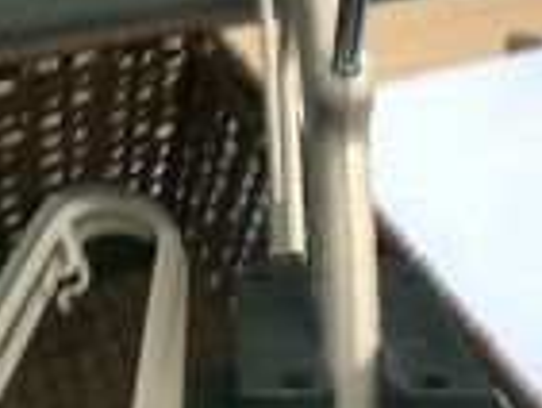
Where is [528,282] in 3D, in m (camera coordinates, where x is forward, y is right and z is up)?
(0.439, 0.135, -0.042)

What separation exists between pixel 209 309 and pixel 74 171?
87 mm

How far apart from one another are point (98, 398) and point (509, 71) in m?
0.373

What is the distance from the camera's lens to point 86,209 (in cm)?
34.3

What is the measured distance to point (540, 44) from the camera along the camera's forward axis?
2.121 feet

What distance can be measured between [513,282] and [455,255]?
33mm

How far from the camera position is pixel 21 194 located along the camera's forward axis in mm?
329

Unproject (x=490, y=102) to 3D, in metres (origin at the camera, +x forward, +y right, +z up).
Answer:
(0.543, 0.140, 0.065)

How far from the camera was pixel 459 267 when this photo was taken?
43.4 centimetres

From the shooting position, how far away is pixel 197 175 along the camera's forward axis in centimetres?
35.5

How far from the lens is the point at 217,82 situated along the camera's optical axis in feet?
1.066

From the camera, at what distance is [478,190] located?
0.480 m

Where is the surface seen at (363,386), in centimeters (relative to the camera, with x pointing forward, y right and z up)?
(8.5, 0.9, -1.9)

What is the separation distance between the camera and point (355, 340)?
87mm

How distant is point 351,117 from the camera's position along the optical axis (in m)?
0.090

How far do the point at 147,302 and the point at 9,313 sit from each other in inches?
3.66

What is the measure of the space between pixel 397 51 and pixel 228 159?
29.5cm
